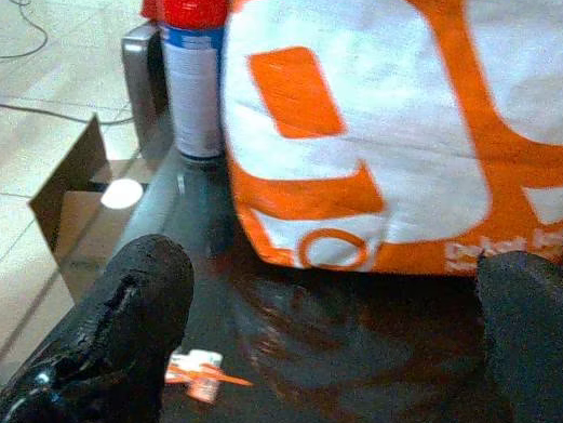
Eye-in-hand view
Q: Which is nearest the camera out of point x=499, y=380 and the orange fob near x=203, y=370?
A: point x=499, y=380
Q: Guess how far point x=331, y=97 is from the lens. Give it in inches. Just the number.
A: 10.8
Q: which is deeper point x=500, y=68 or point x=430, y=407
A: point x=430, y=407
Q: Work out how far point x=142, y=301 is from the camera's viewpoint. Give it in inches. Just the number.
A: 2.9
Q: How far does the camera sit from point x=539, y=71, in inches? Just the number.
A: 9.3
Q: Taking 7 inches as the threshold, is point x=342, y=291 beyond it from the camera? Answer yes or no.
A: Yes
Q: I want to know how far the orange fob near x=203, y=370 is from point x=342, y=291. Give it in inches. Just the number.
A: 5.1
